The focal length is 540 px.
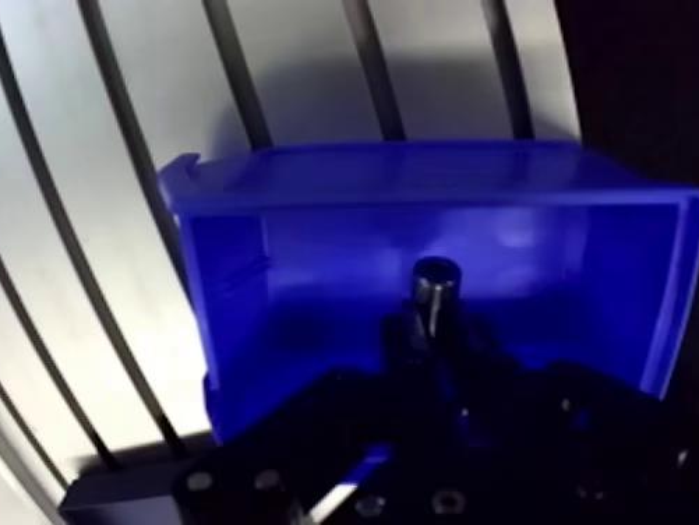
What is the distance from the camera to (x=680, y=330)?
0.474ft

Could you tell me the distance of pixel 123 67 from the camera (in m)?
0.189

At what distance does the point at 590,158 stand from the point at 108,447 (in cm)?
28.2

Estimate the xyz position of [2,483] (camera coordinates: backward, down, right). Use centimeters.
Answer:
(-28.1, 14.8, -23.2)

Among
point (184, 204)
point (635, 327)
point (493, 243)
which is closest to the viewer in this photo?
point (184, 204)

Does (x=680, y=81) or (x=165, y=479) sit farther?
(x=680, y=81)

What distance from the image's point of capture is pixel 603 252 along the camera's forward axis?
19.3cm

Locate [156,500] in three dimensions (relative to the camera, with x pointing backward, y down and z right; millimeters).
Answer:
(-243, 122, -99)

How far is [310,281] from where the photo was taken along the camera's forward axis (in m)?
0.223

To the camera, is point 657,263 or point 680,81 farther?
point 680,81

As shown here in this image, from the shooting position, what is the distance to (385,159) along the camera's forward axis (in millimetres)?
175

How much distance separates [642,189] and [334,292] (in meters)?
0.132

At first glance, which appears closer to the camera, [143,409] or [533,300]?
[533,300]

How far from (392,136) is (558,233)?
0.264 feet

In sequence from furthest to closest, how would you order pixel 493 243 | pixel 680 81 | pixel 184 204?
pixel 680 81 > pixel 493 243 > pixel 184 204

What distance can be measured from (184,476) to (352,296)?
0.140 meters

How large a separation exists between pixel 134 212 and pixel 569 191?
170 mm

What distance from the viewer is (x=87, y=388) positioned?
0.253 m

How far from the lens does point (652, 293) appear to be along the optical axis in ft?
0.514

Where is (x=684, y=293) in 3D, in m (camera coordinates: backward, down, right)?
(-0.142, 0.009, 0.104)

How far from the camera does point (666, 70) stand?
3.393ft

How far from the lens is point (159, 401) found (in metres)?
0.254

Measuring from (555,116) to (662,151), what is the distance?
3.798ft
